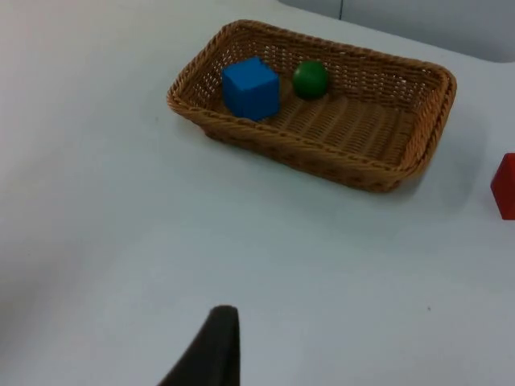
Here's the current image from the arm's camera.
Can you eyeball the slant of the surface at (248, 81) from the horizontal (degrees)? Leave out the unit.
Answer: 6
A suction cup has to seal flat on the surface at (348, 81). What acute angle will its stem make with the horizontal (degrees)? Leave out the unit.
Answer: 14
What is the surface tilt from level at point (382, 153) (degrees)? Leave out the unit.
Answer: 3
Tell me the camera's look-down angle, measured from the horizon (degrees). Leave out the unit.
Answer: 47
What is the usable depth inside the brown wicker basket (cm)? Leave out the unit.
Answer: 5.5
